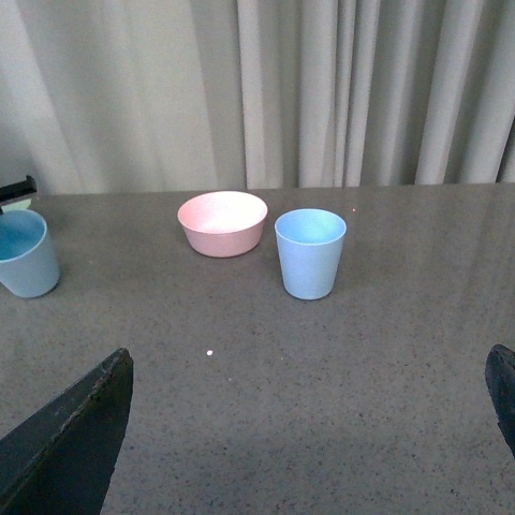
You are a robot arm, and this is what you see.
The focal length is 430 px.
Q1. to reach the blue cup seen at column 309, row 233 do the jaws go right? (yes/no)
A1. yes

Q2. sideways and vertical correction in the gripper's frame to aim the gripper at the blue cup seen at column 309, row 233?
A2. right 34 mm; down 154 mm

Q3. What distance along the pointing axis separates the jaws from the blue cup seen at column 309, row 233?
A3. 380 mm

